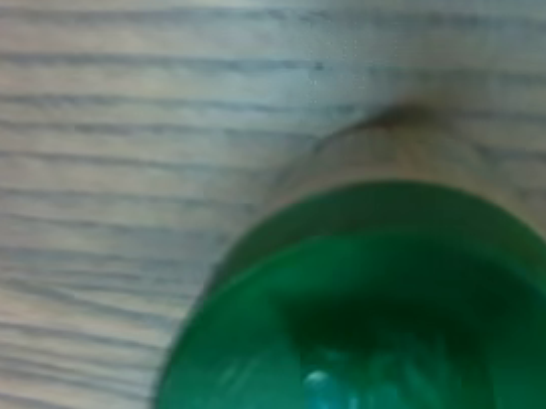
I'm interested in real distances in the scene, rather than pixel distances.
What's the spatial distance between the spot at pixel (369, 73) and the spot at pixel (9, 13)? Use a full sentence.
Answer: distance from the spot at pixel (369, 73) to the spot at pixel (9, 13) is roughly 3.3 inches
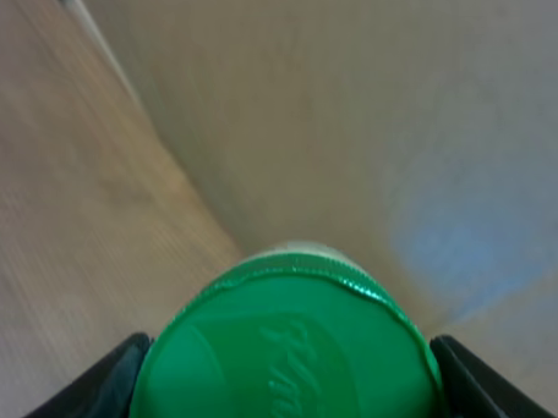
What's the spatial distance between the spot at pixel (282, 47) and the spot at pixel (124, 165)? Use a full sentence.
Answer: distance from the spot at pixel (282, 47) to the spot at pixel (124, 165) is roughly 7.1 inches
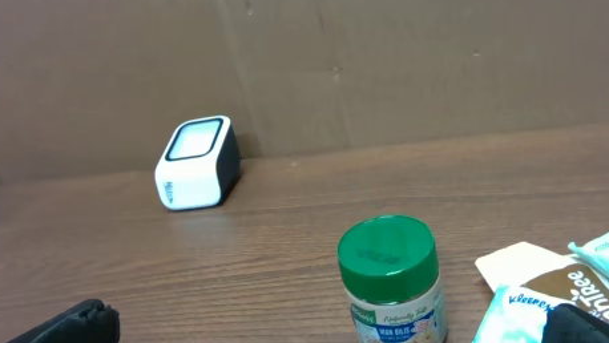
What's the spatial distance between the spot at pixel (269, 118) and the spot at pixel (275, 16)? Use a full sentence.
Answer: distance from the spot at pixel (269, 118) to the spot at pixel (275, 16) is roughly 6.1 inches
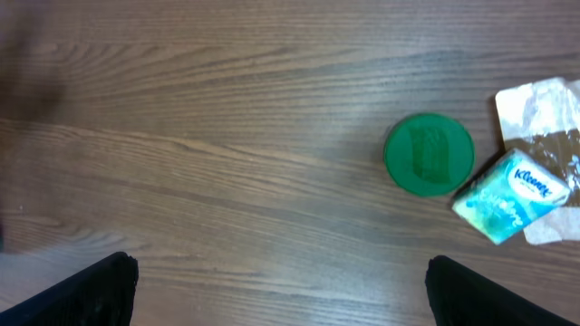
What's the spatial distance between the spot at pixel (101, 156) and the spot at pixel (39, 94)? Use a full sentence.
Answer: distance from the spot at pixel (101, 156) to the spot at pixel (39, 94) is roughly 5.9 inches
